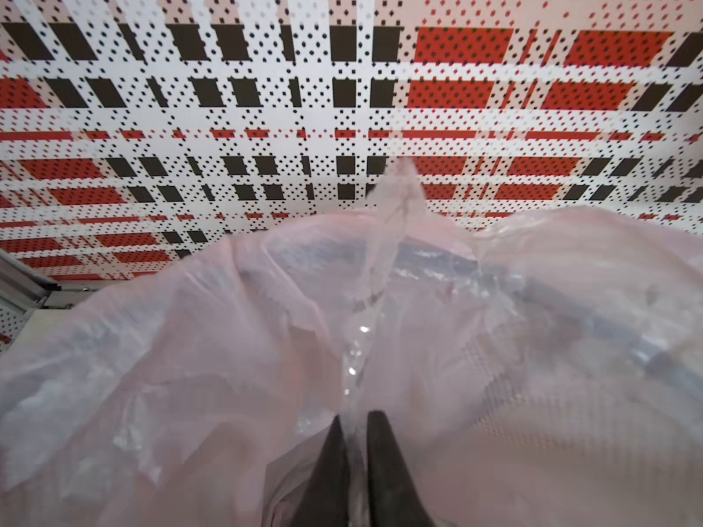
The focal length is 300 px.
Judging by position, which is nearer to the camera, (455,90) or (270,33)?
(270,33)

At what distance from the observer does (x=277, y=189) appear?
0.311m

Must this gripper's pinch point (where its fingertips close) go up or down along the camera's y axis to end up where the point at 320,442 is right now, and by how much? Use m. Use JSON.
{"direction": "down", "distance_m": 0.054}

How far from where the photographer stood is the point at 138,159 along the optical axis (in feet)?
0.919

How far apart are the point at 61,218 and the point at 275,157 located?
0.262m

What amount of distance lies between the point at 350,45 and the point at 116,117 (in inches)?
7.95

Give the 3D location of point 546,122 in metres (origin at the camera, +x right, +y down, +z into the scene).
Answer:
(0.172, -0.116, 0.256)

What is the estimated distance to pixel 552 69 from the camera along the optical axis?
0.222 meters

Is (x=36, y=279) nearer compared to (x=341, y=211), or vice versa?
(x=341, y=211)

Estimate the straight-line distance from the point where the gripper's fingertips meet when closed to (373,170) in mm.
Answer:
241

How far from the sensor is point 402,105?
0.800 ft

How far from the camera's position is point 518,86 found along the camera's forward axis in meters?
0.232

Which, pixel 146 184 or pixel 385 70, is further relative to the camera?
pixel 146 184

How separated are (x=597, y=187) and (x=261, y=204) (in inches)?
14.31

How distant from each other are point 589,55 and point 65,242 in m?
0.556

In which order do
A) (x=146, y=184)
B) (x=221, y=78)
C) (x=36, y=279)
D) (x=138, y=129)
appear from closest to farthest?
(x=221, y=78) < (x=138, y=129) < (x=146, y=184) < (x=36, y=279)

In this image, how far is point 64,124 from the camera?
25.3 cm

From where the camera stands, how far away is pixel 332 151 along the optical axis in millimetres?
278

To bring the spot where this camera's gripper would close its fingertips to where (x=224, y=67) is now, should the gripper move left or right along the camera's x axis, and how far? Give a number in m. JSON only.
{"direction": "left", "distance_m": 0.096}

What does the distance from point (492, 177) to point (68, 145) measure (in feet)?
1.314

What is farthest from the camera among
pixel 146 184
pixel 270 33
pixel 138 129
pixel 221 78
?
pixel 146 184

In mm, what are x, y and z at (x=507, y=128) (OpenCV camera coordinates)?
(139, -113, 260)

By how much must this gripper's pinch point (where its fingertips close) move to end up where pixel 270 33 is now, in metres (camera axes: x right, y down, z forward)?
(-0.058, -0.199, 0.109)

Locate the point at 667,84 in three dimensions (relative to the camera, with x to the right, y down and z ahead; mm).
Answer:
(252, -134, 229)

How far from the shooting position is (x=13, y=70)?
22.1 cm

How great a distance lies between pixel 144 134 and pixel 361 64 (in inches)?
7.70

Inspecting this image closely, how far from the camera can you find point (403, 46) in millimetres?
210
